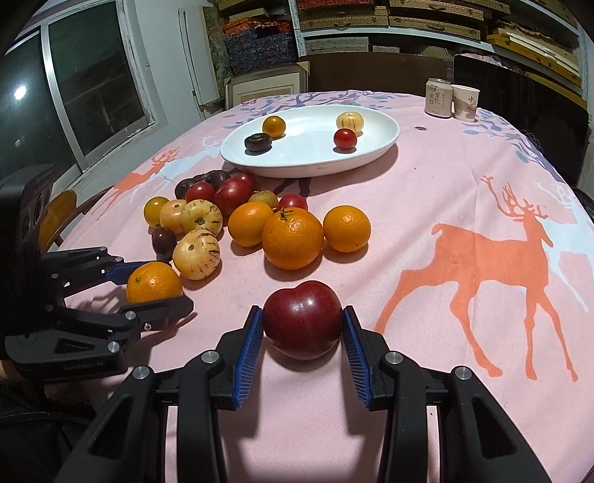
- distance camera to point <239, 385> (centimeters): 7
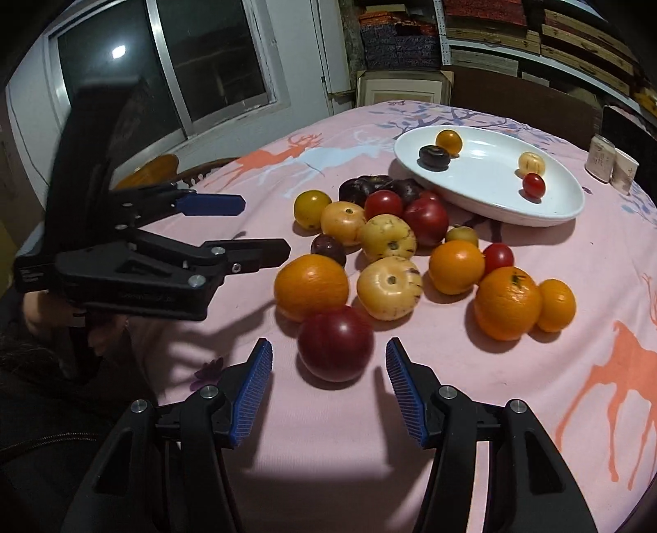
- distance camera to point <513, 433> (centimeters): 5
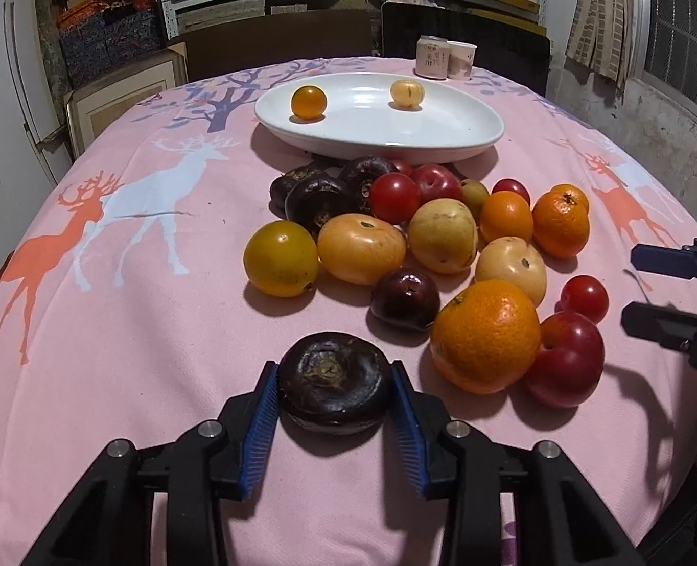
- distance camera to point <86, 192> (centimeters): 23
